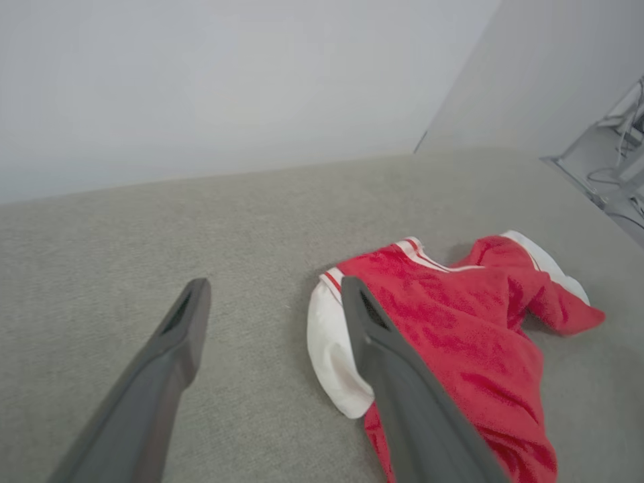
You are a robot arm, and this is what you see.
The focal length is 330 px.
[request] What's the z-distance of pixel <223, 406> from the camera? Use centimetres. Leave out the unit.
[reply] 22.0
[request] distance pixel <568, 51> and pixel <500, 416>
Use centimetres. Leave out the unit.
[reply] 99.3
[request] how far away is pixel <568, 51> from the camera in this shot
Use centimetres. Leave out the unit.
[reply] 84.5
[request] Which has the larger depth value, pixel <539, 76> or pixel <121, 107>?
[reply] pixel <539, 76>
